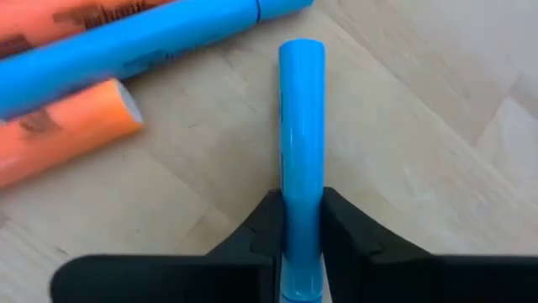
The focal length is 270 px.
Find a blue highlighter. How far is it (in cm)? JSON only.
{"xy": [301, 143], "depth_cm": 8.0}
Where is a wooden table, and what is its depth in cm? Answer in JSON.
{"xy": [437, 108], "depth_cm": 9.9}
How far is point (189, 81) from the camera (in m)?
0.09
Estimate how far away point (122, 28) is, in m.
0.07
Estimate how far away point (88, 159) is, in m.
0.08
